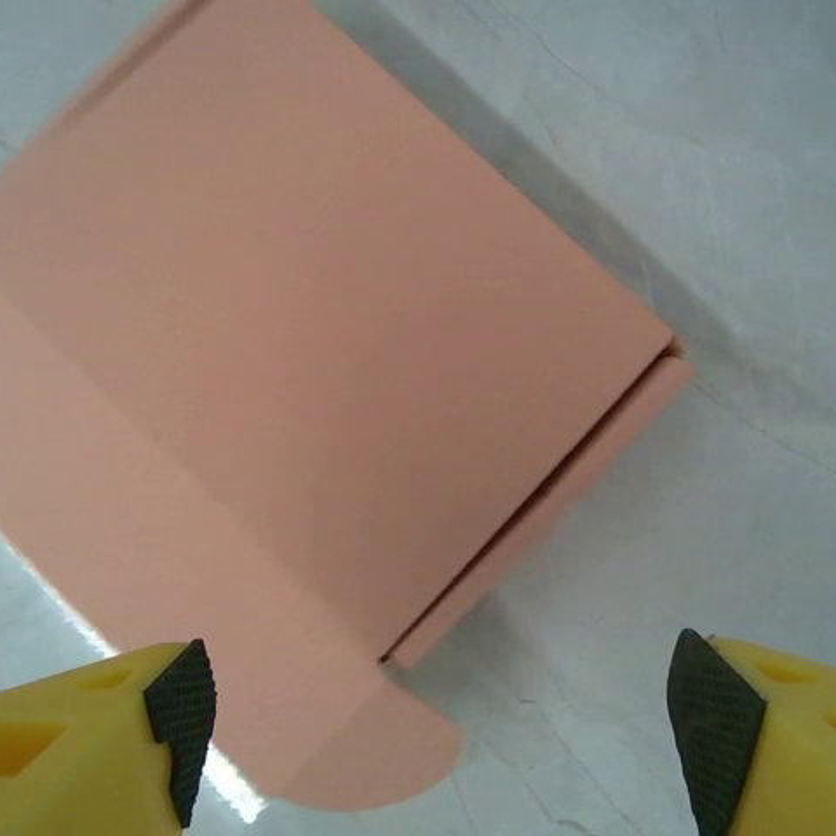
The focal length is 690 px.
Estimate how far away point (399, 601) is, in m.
0.155
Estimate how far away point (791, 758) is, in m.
0.063
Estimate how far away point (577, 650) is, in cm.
19.6
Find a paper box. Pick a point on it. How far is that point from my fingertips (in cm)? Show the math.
Where the fingertips would meet: pixel (441, 678), depth ≈ 9.3 cm
Paper box: pixel (270, 373), depth ≈ 15.9 cm
Ahead = object depth - fingertip depth = 15.9 - 9.3 = 6.6 cm
Right of the fingertips ≈ -3.9 cm
Down from the fingertips ≈ -4.6 cm
Straight-line distance = √(ahead² + right² + down²) = √(6.6² + (-3.9)² + (-4.6)²) = 8.9 cm
